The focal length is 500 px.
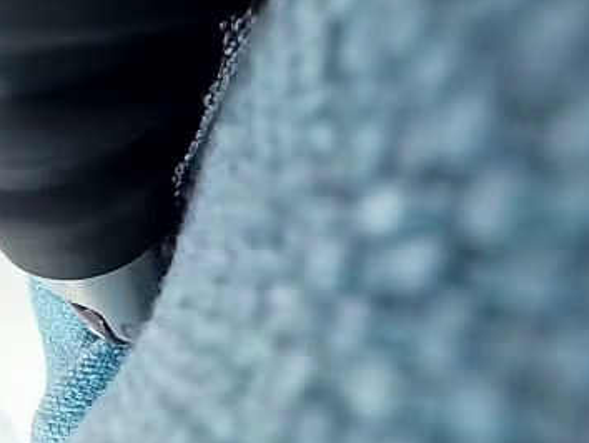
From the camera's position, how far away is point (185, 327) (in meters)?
0.05

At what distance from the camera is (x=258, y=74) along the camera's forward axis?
0.185ft

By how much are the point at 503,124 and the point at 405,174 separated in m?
0.01

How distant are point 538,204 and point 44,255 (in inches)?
2.69

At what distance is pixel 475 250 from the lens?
0.06 meters

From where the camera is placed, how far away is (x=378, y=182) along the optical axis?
0.236ft

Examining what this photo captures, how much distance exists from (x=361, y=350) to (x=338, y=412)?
1.2cm

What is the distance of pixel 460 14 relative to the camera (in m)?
0.07

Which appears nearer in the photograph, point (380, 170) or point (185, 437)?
point (185, 437)

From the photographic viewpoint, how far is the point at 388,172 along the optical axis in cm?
7.1

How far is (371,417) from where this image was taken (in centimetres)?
7.1

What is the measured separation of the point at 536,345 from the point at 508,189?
0.063 feet

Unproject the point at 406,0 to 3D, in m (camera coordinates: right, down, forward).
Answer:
(0.016, -0.031, 0.071)

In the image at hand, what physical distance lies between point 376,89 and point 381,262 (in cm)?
2.5

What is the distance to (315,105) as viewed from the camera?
0.05m

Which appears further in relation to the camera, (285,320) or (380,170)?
(380,170)

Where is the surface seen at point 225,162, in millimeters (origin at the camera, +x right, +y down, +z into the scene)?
(-8, -7, 58)

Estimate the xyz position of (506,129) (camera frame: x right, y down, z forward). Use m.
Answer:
(0.026, -0.011, 0.063)

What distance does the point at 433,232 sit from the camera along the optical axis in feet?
0.22
